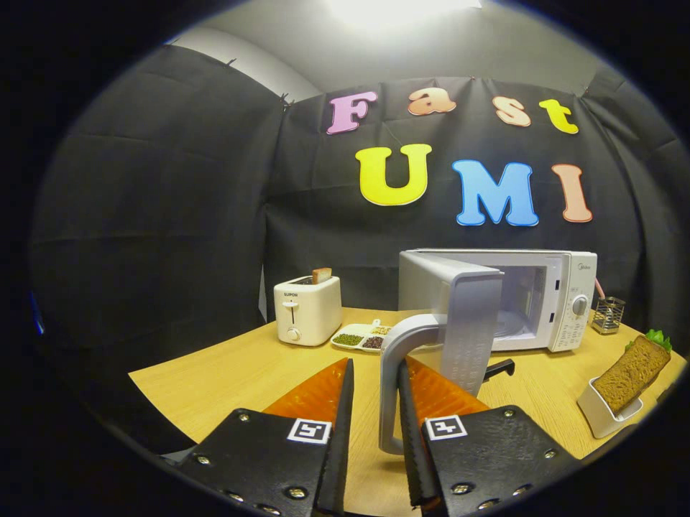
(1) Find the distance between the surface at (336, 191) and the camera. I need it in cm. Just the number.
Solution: 98.1
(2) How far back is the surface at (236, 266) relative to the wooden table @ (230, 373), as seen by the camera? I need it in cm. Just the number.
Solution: 58.4
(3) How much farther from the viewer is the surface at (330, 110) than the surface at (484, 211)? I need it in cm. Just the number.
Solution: 26.6
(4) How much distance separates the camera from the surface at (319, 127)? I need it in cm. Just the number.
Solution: 102.8
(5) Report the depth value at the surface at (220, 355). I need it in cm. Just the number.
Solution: 43.1
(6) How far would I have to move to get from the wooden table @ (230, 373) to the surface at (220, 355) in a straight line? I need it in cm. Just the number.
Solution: 9.7
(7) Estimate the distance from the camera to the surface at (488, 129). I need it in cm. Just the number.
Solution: 71.7
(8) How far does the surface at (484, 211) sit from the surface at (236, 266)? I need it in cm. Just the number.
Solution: 102.4
